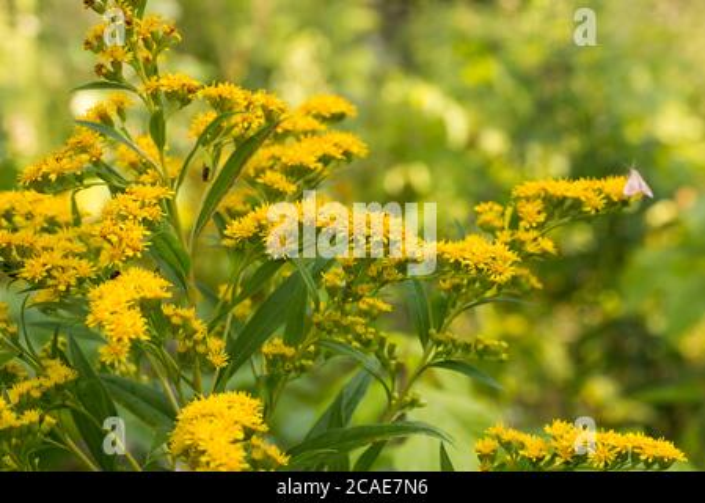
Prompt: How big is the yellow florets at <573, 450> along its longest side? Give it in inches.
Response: 2.7 inches.

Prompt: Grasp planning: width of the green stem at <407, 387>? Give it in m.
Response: 0.003 meters.

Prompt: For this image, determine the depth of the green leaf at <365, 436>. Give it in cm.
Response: 47.3 centimeters.

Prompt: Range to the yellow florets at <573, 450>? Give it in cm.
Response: 47.6 centimeters.

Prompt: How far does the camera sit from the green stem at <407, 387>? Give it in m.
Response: 0.532 meters.

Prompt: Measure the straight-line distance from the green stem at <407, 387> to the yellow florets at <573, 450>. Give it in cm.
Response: 7.8 centimeters.

